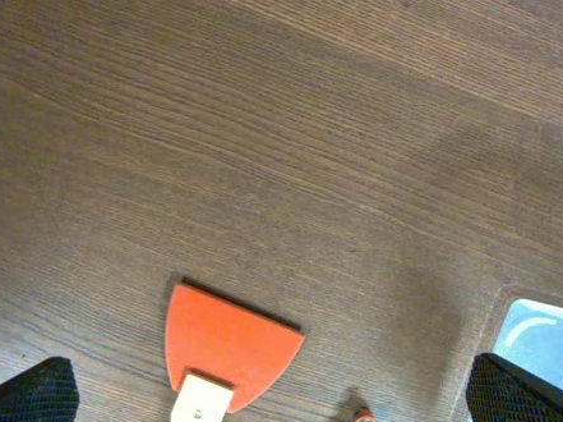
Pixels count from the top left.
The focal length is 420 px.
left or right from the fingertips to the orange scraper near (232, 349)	left
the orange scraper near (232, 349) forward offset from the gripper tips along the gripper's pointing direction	0.155 m
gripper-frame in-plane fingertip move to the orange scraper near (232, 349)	0.030 m left, 0.131 m down
